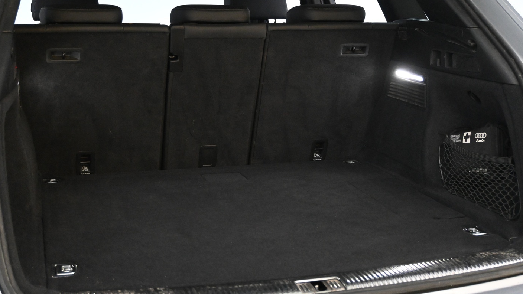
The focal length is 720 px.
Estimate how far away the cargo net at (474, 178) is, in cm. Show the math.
Opposite edges: (439, 166), (519, 192)
Actual size: about 21.5 cm
Size in pixels = sqrt((519 - 439)^2 + (192 - 166)^2) = 84 px
Depth = focal length * actual size / size in pixels = 720 * 21.5 / 84 = 184.3 cm
